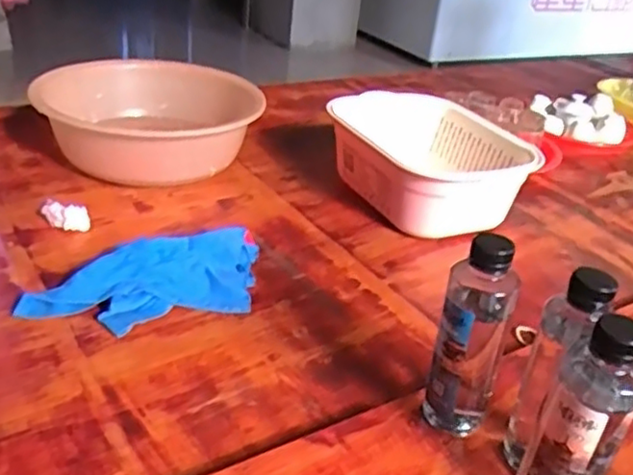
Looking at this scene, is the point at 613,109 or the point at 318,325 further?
the point at 613,109

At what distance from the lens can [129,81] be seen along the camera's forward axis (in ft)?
3.664

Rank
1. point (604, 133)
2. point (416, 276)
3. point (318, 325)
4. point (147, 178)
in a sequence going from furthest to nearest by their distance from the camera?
point (604, 133) → point (147, 178) → point (416, 276) → point (318, 325)

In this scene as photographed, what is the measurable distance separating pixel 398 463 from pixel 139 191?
0.562 meters

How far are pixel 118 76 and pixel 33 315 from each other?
55.7 centimetres

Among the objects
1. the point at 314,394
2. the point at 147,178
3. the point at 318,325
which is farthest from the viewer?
the point at 147,178

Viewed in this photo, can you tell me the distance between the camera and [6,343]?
639 mm

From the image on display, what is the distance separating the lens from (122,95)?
111.3cm

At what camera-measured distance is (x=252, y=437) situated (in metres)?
0.573

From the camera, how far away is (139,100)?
1.126 m

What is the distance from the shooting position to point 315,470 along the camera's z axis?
521 millimetres

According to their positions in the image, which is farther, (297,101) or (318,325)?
(297,101)

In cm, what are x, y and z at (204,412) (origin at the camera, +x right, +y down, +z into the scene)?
(-9.8, 15.3, 59.1)

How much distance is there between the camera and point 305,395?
0.622 meters

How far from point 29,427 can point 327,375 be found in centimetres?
26.6

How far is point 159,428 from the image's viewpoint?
57.1cm

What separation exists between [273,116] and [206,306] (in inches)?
24.43

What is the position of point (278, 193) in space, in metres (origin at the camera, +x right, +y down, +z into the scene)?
(-0.055, -0.064, 0.981)

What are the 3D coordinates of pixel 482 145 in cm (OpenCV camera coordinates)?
(25.2, -14.0, 102.3)

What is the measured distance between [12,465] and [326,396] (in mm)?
267

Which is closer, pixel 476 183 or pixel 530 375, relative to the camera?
pixel 530 375

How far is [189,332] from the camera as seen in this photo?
0.685 m

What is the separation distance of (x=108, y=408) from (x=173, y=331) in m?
0.119
